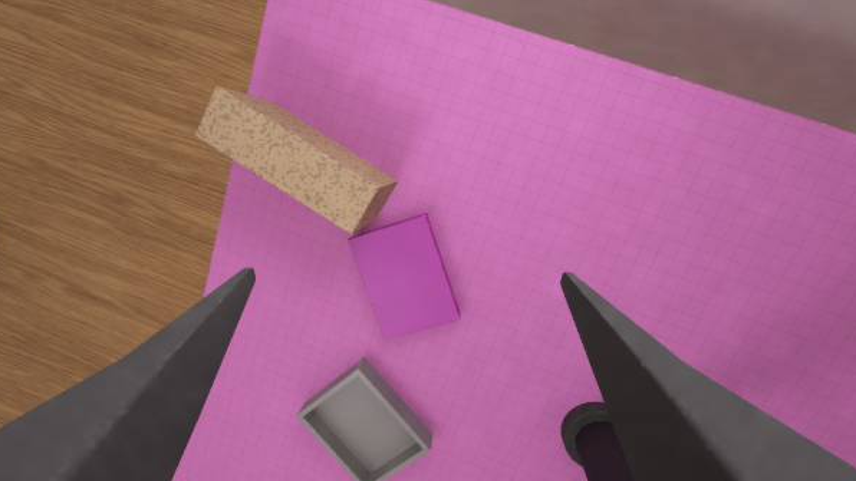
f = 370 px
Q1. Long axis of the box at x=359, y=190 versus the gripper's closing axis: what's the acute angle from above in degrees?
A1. 30°

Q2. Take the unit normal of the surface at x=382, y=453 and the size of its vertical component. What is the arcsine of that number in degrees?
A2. 89°

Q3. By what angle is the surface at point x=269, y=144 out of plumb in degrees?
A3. 90°

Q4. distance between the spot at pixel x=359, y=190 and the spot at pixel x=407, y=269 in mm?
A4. 142 millimetres

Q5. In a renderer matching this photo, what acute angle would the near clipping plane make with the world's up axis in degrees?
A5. 76°

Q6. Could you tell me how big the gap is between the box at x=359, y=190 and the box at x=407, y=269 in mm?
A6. 13 millimetres

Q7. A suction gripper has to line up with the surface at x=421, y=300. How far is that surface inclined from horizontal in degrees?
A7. 0°

